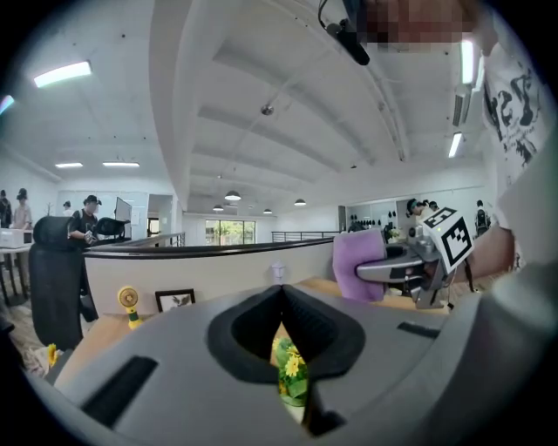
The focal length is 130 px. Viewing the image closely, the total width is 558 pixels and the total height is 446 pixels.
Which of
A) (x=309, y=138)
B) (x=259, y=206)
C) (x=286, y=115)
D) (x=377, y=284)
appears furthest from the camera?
(x=259, y=206)

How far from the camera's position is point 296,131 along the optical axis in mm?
2975

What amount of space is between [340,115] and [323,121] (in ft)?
1.417

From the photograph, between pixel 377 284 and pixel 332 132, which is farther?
pixel 332 132

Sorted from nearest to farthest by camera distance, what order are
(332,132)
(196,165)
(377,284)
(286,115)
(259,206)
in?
1. (377,284)
2. (286,115)
3. (332,132)
4. (196,165)
5. (259,206)

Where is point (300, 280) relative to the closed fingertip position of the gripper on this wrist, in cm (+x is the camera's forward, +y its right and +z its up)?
(70.7, 12.9, -34.3)

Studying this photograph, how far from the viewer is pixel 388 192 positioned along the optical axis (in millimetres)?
4250

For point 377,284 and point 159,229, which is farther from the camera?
point 159,229

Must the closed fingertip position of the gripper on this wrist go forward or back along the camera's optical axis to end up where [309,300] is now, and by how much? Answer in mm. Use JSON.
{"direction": "back", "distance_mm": 30}

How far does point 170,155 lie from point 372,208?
278.40 inches

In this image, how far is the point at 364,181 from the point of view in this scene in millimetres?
4646

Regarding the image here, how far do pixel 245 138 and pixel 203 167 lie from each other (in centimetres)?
200.5

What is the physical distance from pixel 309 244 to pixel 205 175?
487.2 cm

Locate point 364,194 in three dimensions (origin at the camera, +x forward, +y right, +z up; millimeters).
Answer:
(4822, 3483, 1095)

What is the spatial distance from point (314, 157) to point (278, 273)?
4229 mm

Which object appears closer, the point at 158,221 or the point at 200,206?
the point at 158,221

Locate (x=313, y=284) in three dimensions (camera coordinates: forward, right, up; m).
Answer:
(0.767, 0.213, -0.400)

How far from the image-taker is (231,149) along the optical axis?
3490 millimetres

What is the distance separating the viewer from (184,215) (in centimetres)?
485.9

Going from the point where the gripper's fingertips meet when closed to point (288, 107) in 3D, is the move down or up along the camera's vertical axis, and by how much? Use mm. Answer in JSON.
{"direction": "up", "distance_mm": 2387}

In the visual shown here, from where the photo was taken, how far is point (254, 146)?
11.413ft

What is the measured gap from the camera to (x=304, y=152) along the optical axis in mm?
3723

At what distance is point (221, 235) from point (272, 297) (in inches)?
226.95

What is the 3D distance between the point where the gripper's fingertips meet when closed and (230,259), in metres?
0.524

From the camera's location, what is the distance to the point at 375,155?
3.648 metres

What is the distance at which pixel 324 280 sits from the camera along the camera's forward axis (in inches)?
32.55

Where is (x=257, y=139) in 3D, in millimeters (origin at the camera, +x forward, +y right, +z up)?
(3214, -596, 2221)
